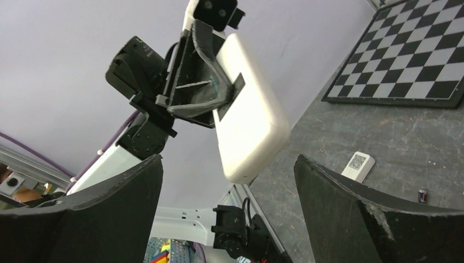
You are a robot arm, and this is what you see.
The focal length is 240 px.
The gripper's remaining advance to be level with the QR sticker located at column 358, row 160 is 16.0 centimetres.
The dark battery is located 34.8 centimetres from the end effector's fingertips.
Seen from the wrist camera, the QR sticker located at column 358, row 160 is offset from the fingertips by 24.5 centimetres to the right.
